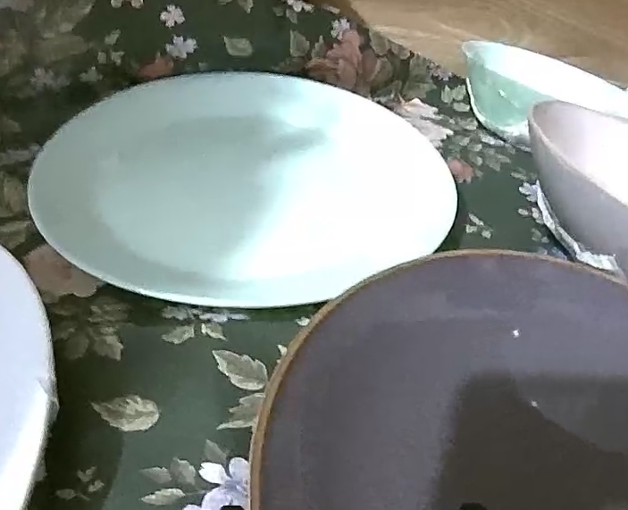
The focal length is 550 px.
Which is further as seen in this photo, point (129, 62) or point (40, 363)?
point (129, 62)

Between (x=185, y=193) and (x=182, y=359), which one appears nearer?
(x=182, y=359)

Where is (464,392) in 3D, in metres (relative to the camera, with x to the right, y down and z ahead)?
(0.046, 0.041, 0.159)

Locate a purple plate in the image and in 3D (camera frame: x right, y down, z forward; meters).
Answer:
(534, 412), at (0.071, 0.048, 0.160)

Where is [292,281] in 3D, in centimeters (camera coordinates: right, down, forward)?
(-0.7, 0.9, 19.2)

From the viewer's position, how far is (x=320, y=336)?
14.9cm

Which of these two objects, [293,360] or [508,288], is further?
[508,288]

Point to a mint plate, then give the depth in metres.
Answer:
(238, 188), 0.243 metres

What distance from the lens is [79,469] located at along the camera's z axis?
0.416 ft

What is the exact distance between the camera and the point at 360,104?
0.973ft

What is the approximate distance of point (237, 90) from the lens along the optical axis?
0.299 meters

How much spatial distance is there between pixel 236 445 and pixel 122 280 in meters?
0.067

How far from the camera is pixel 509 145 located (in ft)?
1.111

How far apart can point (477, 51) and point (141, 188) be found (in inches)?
10.50

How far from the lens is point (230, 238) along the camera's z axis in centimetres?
21.4

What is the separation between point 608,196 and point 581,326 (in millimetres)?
48

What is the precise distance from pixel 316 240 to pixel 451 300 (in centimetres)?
6.3

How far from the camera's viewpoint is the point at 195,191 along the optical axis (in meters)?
0.238

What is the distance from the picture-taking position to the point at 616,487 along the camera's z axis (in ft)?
0.460
